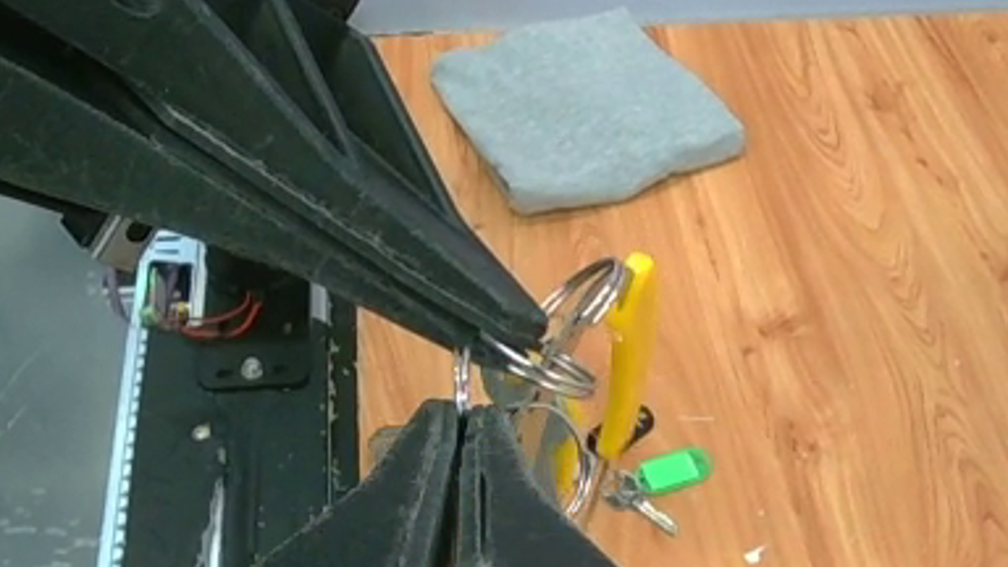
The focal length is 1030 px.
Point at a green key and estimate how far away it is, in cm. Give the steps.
Location: (675, 471)
Edges: (638, 481), (709, 461)
Apparent size = √((709 - 638)² + (481 - 461)²) = 74 px
True size ≈ 4.6 cm
Distance from the camera = focal length · true size / apparent size = 1030 · 4.6 / 74 = 64.0 cm
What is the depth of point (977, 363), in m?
0.678
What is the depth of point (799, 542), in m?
0.599
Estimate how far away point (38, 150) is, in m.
0.147
